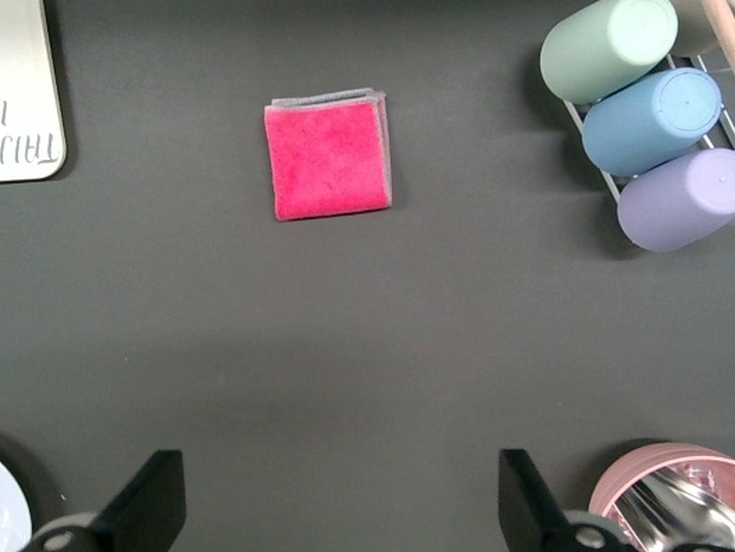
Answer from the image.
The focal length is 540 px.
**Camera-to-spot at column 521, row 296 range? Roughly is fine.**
23 inches

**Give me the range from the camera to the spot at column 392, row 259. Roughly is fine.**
23 inches

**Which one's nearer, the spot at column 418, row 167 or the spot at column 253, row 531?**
the spot at column 418, row 167

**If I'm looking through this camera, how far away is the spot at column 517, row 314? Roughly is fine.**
23 inches

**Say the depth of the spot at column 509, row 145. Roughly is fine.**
22 inches

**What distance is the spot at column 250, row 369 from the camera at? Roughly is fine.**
24 inches

